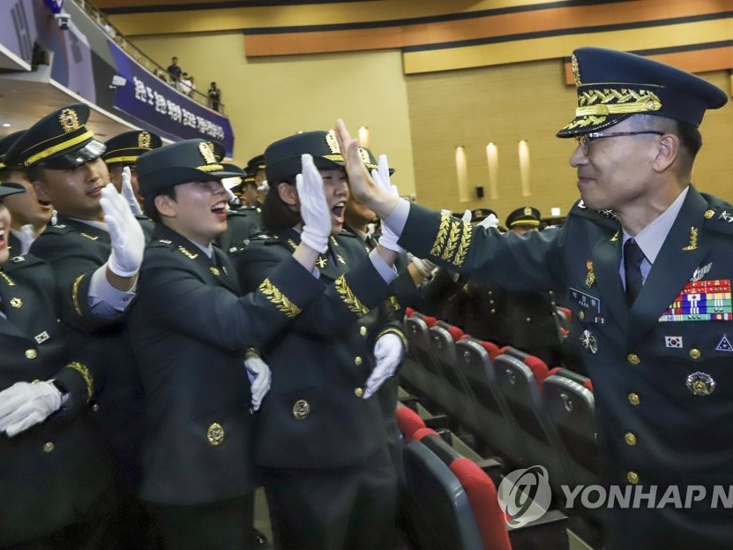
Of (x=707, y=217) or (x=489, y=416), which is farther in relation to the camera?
(x=489, y=416)

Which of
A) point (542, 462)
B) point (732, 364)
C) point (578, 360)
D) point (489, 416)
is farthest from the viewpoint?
point (578, 360)

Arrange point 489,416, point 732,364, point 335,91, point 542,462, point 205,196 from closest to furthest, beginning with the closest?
point 732,364 → point 205,196 → point 542,462 → point 489,416 → point 335,91

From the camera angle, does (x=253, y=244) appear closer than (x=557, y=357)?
Yes

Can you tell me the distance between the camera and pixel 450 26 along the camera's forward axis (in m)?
16.9

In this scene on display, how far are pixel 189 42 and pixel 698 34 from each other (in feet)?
40.8

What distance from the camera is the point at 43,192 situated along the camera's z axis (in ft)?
7.84

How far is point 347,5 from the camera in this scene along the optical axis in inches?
654

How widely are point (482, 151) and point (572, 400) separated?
15456 millimetres

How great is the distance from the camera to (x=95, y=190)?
2408mm

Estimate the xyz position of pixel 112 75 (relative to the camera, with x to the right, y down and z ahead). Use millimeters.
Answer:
(-3311, -2599, 9080)

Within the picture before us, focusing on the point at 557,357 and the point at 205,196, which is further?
the point at 557,357

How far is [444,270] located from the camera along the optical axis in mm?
2828

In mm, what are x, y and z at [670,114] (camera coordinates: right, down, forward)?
(609, -321, 1380)

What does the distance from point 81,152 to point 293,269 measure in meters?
1.07

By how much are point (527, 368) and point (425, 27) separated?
15434 mm

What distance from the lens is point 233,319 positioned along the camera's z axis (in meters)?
1.75

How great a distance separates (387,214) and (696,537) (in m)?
0.93

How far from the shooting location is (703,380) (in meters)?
1.34

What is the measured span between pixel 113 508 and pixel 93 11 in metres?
10.0

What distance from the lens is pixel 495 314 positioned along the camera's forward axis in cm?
505

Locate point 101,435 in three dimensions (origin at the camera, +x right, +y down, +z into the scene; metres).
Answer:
(-0.83, 0.51, 2.19)

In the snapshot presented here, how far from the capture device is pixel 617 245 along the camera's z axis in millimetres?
1490
